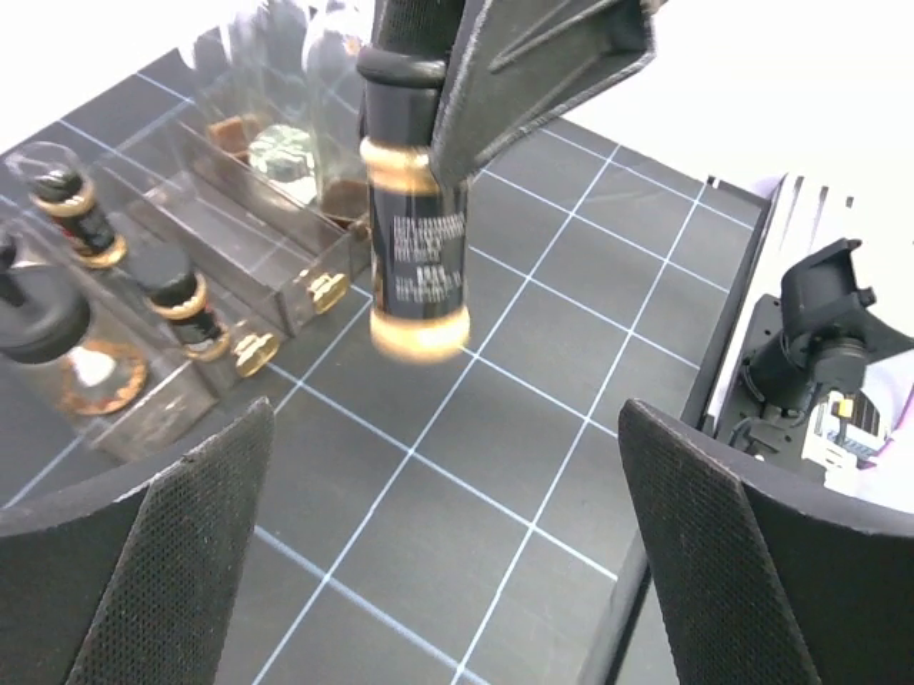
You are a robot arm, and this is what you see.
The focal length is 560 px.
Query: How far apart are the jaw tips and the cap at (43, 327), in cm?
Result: 31.9
